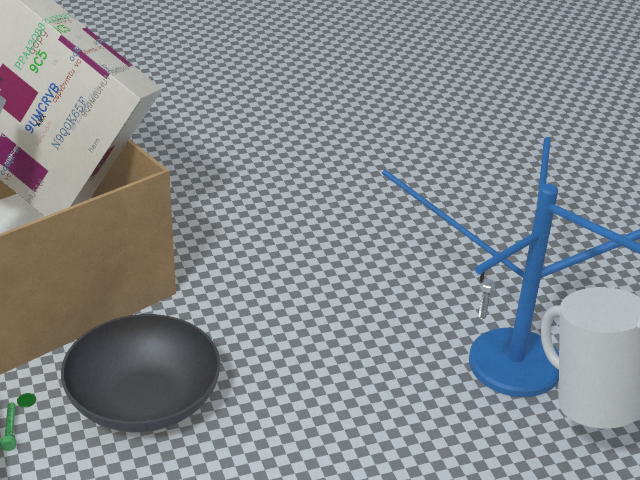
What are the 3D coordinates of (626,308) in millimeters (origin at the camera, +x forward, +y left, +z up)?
(998, -278, -62)

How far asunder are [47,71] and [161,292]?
0.277 metres

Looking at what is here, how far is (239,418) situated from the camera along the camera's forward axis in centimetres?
111.7

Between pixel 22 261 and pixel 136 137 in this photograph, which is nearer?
pixel 22 261

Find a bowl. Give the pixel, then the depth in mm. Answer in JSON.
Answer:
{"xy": [140, 372], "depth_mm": 1159}

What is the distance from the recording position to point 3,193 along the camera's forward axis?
4.635 feet

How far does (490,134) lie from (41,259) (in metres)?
0.722

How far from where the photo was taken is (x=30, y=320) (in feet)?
3.756

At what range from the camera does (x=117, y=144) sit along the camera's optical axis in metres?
1.186

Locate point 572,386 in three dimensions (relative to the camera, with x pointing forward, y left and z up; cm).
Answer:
(101.3, -23.2, -13.5)

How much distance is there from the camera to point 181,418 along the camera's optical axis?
106.7cm

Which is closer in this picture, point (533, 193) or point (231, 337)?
point (231, 337)

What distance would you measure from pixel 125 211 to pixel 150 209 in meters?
0.032

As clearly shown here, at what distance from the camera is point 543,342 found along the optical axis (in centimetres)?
108.1

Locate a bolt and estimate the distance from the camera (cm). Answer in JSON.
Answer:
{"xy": [8, 437], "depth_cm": 106.6}

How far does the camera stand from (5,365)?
1.153 m

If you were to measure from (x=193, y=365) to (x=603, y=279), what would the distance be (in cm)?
50.8

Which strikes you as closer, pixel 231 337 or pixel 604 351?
pixel 604 351

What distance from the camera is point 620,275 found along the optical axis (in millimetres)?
1327
